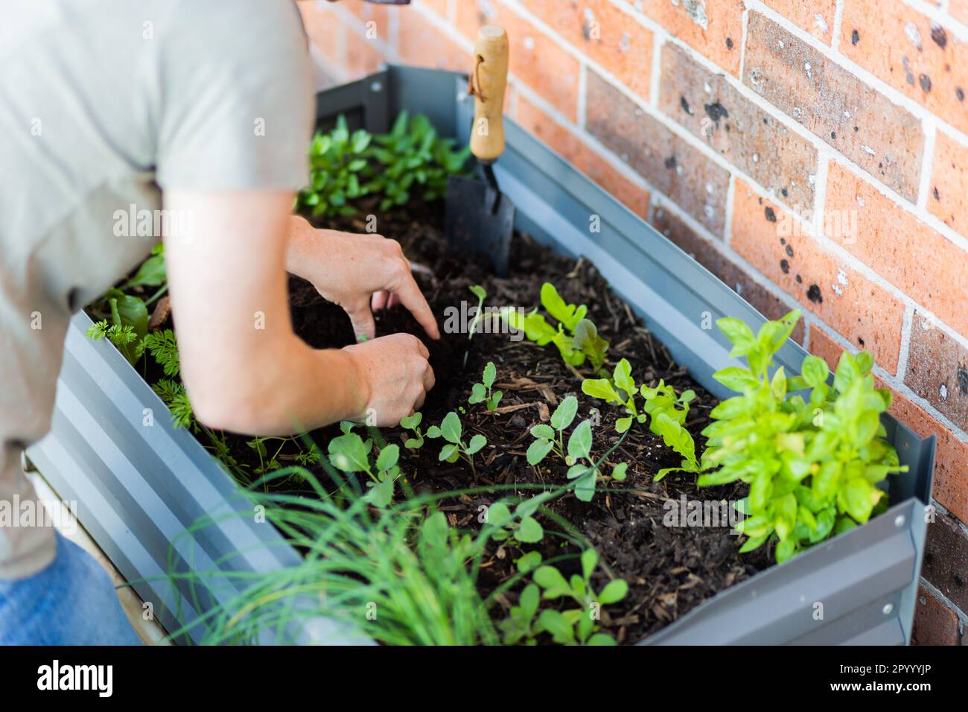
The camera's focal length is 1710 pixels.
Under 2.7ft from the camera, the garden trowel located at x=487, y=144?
No
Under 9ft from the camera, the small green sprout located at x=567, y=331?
Yes
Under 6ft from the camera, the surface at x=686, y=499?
Yes
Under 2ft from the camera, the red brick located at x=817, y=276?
No
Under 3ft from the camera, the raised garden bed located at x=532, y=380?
No
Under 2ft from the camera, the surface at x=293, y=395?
No
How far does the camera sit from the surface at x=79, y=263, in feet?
3.7ft
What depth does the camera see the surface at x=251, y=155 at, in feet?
3.4ft
